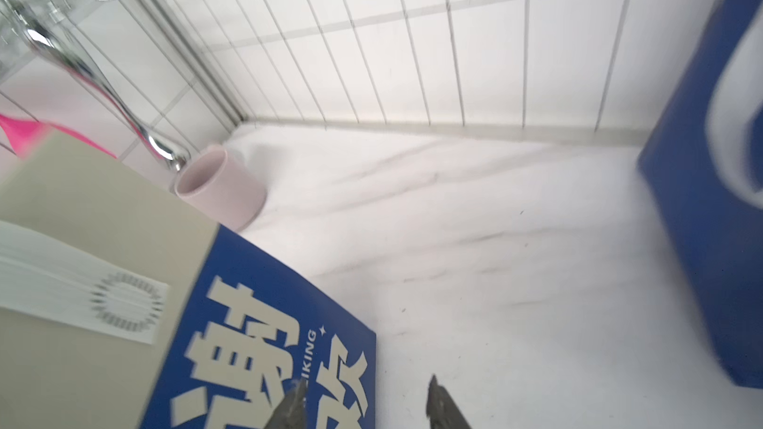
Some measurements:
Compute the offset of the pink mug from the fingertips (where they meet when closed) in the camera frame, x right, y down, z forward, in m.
[-0.200, -0.103, 0.327]
